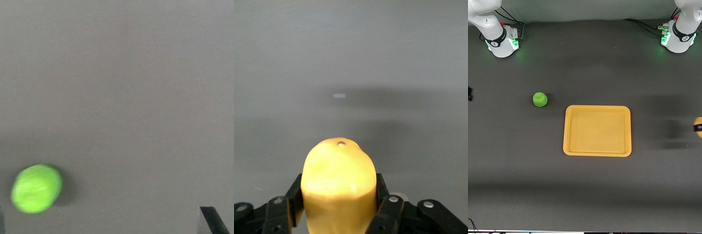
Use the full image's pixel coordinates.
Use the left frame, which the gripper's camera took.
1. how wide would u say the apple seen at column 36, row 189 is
78 mm.
